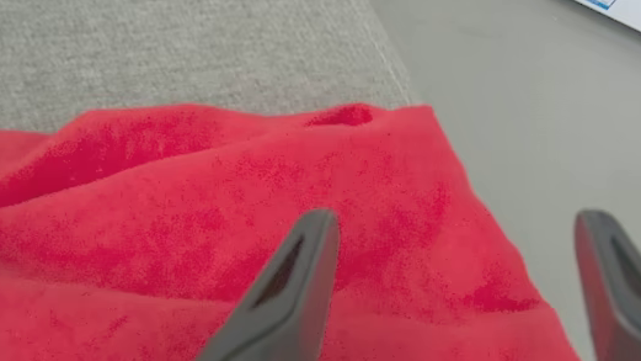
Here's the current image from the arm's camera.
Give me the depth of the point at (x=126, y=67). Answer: 18.1cm.
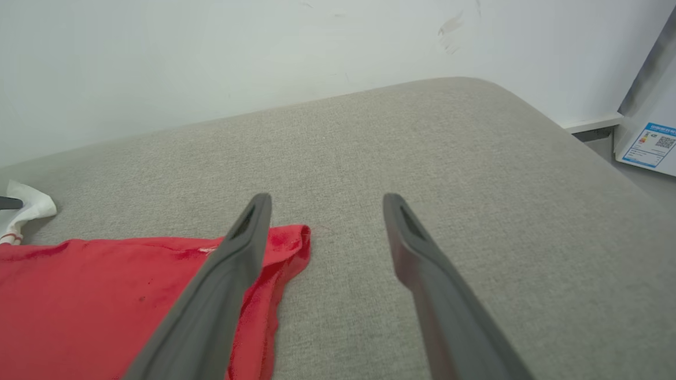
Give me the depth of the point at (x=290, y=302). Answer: 18.9cm.
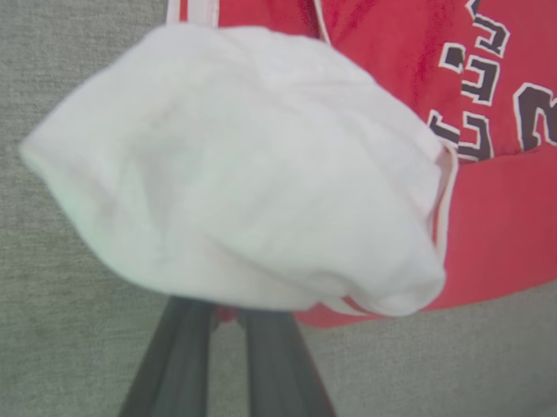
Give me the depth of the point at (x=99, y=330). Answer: 12.0cm.
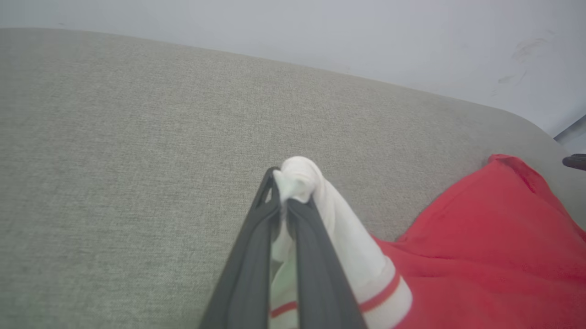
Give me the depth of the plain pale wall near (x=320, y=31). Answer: 49.8cm.
